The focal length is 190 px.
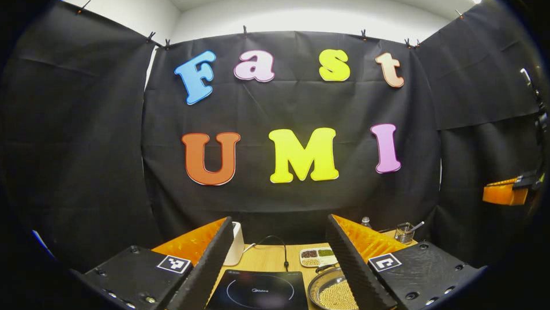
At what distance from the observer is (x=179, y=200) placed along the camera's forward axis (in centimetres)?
89.0

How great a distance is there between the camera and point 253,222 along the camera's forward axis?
892 mm

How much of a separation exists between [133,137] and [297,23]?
131.8 centimetres

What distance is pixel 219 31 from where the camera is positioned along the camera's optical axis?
116.9 centimetres

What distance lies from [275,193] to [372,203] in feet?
1.764

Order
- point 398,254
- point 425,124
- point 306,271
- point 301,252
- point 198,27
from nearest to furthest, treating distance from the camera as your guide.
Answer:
point 398,254, point 306,271, point 301,252, point 425,124, point 198,27

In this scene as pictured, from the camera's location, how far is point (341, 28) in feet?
3.070

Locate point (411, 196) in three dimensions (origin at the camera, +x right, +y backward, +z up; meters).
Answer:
(0.810, -0.866, -0.308)

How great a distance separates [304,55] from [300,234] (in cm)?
111.4

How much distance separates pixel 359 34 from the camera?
93.6 centimetres

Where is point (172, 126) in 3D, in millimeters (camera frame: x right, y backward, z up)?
(-572, -898, 164)

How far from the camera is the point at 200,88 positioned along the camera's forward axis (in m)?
0.902

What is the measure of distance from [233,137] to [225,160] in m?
0.138

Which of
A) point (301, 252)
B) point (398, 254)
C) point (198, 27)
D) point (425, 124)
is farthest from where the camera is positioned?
point (198, 27)

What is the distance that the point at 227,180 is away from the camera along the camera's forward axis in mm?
898

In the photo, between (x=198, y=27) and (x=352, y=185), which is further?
(x=198, y=27)

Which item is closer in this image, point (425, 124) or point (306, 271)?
point (306, 271)

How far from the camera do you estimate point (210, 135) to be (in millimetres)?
906

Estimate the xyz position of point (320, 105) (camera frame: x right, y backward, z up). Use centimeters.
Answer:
(23.3, -89.4, 28.7)

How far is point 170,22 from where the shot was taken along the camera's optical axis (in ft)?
3.744

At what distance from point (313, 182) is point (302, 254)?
403mm

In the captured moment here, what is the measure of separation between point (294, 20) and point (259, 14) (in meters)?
0.339
